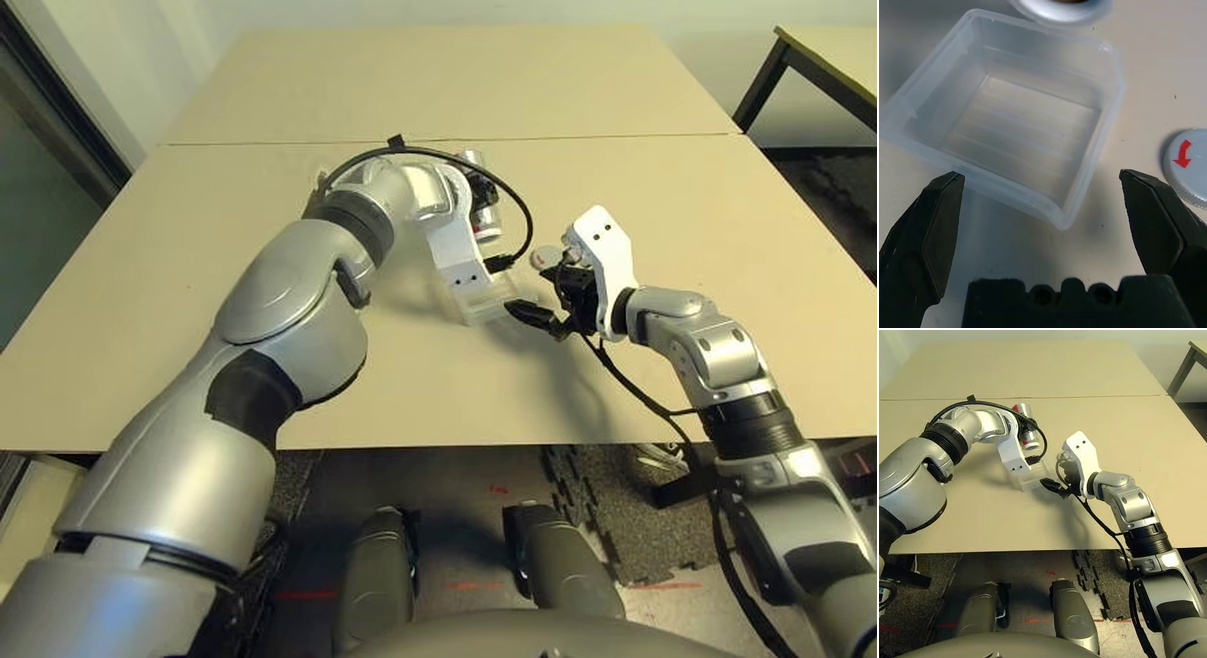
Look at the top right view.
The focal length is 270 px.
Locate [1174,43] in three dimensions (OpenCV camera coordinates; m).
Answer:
(0.085, -0.078, 0.180)

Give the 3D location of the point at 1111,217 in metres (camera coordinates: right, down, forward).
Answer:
(0.030, 0.024, 0.124)

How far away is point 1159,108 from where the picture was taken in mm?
152

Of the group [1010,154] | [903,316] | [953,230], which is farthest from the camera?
[1010,154]

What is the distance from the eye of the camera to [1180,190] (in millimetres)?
125

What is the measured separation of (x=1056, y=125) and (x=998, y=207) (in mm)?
56

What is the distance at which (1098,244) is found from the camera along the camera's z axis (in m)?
0.118

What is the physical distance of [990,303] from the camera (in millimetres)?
57

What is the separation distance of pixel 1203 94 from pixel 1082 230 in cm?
10.5

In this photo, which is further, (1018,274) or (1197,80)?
(1197,80)

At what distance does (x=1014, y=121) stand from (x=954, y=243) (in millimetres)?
78

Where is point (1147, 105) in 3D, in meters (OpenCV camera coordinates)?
(0.058, -0.032, 0.154)

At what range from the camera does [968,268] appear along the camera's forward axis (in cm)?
11.4

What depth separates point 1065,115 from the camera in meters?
0.155

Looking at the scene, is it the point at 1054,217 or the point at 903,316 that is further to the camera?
the point at 1054,217

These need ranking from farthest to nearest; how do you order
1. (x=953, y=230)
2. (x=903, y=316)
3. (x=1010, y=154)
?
1. (x=1010, y=154)
2. (x=953, y=230)
3. (x=903, y=316)

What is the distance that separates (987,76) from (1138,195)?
12.4 centimetres

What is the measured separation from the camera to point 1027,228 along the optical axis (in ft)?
0.401

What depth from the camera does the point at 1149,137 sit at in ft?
0.471

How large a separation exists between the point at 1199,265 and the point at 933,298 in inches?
3.05

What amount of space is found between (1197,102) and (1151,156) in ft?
0.151

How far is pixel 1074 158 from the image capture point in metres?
0.141

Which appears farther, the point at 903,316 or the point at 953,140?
the point at 953,140
